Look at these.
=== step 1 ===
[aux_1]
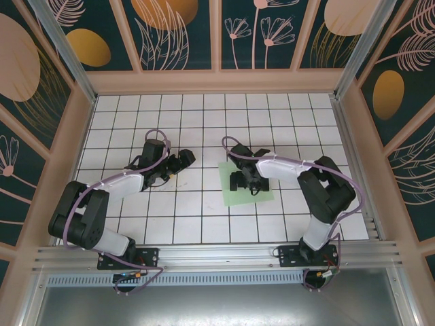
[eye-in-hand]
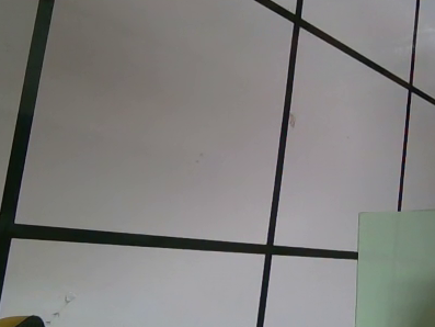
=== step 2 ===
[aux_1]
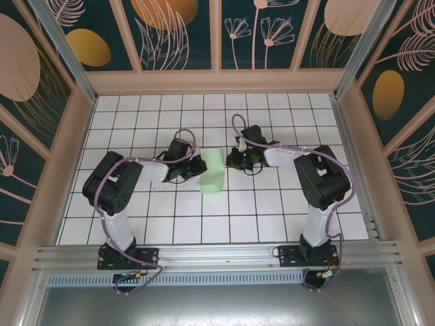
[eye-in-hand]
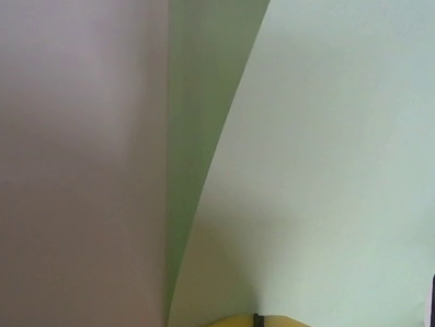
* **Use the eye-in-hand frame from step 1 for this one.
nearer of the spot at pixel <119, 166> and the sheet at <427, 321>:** The spot at pixel <119, 166>
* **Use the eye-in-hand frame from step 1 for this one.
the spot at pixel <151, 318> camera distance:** 145 millimetres
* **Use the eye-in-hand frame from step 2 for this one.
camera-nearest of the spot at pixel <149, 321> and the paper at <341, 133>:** The spot at pixel <149, 321>
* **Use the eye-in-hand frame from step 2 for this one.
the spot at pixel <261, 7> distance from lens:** 83 millimetres
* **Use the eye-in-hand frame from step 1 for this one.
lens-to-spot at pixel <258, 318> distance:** 174 millimetres
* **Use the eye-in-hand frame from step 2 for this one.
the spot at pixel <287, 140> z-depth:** 89 millimetres
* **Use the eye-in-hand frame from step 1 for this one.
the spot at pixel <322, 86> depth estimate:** 200 millimetres
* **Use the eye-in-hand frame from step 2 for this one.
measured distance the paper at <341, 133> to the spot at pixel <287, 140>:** 17 millimetres
